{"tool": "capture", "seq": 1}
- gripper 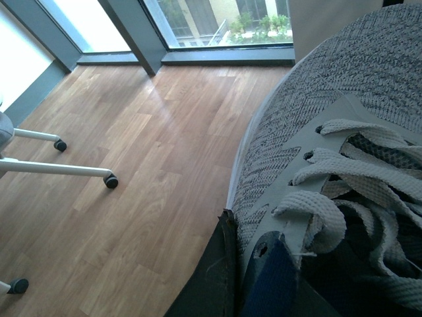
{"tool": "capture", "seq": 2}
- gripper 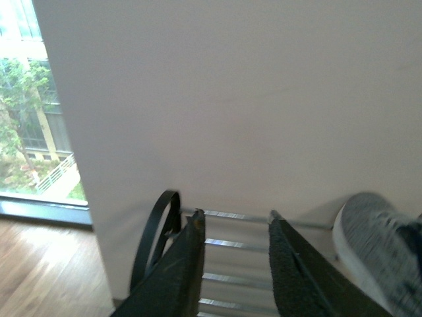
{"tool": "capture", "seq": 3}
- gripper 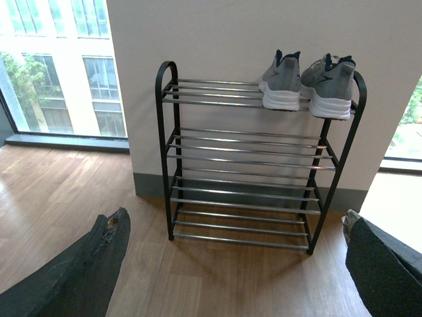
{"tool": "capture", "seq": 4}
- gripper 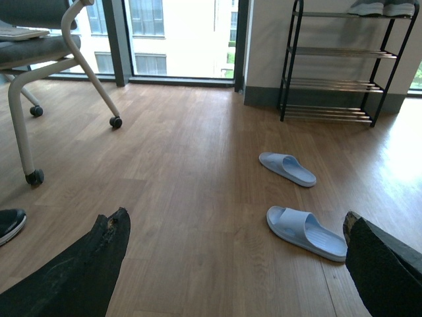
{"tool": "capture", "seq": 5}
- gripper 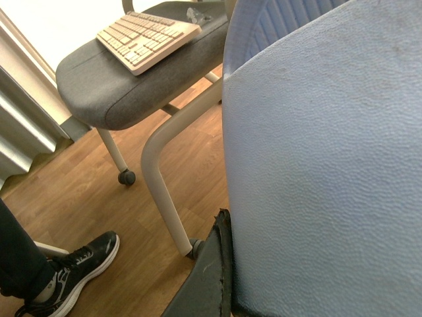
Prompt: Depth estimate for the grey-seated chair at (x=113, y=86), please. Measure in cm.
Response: roughly 44.5 cm

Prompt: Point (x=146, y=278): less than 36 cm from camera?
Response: nope

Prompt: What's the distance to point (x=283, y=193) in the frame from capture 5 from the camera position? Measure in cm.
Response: roughly 6.7 cm

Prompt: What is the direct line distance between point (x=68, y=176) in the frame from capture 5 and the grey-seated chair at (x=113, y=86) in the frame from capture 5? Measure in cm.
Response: roughly 88.5 cm

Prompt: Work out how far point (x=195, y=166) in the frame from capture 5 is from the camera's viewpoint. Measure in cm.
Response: roughly 88.7 cm

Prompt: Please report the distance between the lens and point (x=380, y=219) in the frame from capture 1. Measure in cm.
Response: roughly 8.9 cm

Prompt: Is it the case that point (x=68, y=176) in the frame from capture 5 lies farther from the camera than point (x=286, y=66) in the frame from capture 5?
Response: yep

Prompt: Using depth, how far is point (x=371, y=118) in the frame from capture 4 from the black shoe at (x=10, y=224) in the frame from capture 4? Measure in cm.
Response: roughly 163.0 cm

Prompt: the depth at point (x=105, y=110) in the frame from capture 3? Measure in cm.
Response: roughly 135.7 cm

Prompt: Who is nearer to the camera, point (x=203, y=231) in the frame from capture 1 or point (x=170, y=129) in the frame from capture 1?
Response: point (x=203, y=231) in the frame from capture 1

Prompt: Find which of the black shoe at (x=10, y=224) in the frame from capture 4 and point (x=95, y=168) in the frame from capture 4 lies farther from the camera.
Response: point (x=95, y=168) in the frame from capture 4

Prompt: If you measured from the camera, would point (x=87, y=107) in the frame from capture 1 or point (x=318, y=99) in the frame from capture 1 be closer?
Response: point (x=318, y=99) in the frame from capture 1

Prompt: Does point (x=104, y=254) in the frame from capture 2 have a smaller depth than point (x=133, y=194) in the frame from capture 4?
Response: yep

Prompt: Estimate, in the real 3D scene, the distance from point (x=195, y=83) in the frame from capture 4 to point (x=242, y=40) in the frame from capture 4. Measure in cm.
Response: roughly 47.9 cm

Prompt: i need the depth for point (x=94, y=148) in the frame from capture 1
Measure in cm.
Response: roughly 123.7 cm

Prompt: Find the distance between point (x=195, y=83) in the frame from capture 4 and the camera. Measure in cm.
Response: roughly 192.9 cm

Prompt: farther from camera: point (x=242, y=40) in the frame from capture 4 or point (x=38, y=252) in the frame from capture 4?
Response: point (x=242, y=40) in the frame from capture 4

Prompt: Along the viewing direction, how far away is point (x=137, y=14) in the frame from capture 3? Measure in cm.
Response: roughly 70.9 cm

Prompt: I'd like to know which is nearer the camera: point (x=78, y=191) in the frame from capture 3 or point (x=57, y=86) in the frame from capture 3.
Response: point (x=78, y=191) in the frame from capture 3

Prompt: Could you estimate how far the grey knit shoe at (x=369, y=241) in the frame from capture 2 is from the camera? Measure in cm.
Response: roughly 30.4 cm

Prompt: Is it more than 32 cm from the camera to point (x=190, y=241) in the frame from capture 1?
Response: yep

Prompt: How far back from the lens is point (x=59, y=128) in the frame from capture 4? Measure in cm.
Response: roughly 133.0 cm

